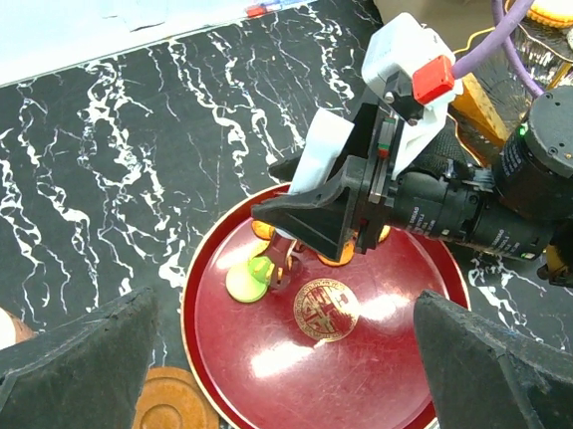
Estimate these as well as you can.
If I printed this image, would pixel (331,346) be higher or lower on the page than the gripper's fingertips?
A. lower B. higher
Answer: A
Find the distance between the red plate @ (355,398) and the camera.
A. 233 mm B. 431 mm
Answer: B
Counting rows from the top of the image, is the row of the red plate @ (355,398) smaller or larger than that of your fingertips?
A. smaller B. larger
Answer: B
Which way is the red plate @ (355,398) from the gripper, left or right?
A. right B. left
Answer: A
